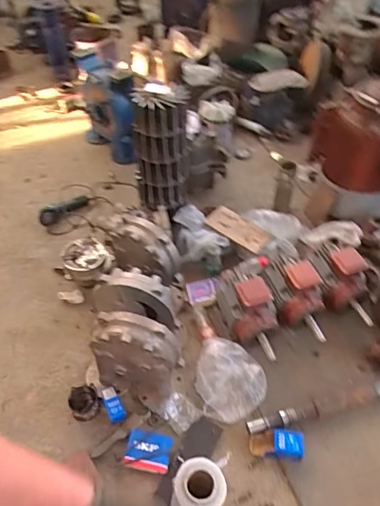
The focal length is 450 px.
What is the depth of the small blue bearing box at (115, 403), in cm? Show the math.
Opposite edges: (105, 387), (120, 422)
Actual span ≈ 13.0 cm
Span in the image = √((120 - 105)² + (422 - 387)²) = 38 px
Depth = focal length · actual span / span in the image = 450 · 13.0 / 38 = 153.9 cm
